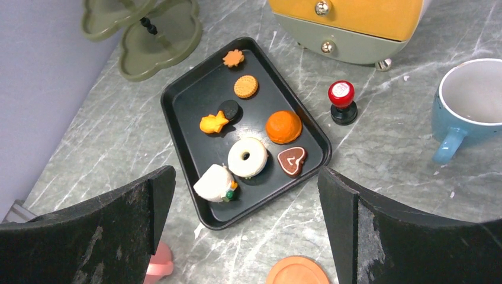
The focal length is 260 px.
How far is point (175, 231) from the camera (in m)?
0.45
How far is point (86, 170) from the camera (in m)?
0.59
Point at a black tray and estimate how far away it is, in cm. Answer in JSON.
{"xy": [192, 97], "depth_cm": 55.7}
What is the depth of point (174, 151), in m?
0.52
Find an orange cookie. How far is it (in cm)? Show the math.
Pixel: (246, 84)
Opposite edges: (237, 95), (254, 78)
Apparent span = √((254 − 237)² + (95 − 78)²) = 24 px
Physical span ≈ 4.7 cm
Depth = focal length × physical span ÷ apparent span = 260 × 4.7 ÷ 24 = 50.9 cm
